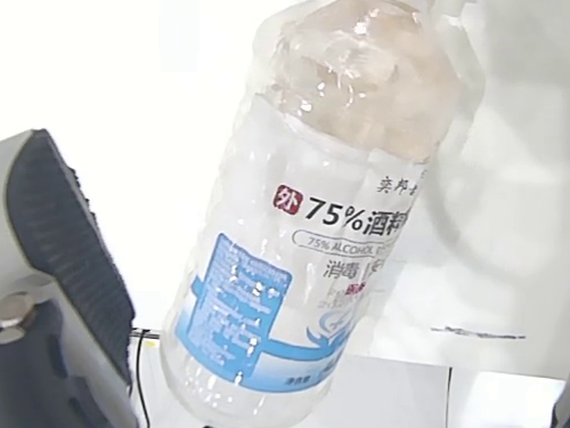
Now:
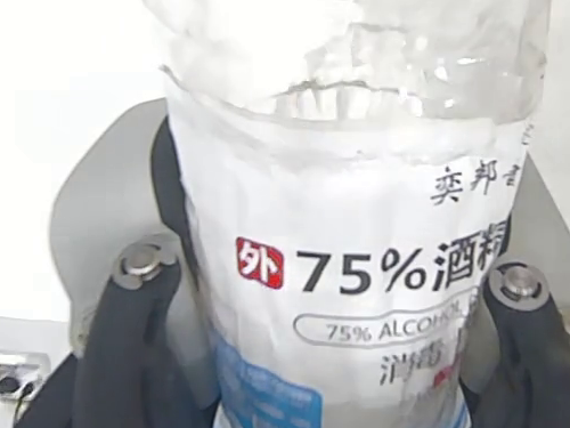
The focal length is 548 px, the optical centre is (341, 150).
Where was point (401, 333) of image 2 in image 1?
moved
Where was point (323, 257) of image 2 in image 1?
moved
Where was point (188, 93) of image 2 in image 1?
moved
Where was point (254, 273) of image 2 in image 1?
moved
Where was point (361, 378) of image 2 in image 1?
moved
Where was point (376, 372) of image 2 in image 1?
moved
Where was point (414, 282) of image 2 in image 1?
moved
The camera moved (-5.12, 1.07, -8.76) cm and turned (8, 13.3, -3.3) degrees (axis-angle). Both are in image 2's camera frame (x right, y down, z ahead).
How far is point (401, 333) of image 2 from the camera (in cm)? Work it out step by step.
In image 1: it moved, so can't triangulate
Depth ≈ 8.2 cm
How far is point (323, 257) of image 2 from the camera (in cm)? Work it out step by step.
In image 1: it moved, so can't triangulate
Depth ≈ 7.3 cm
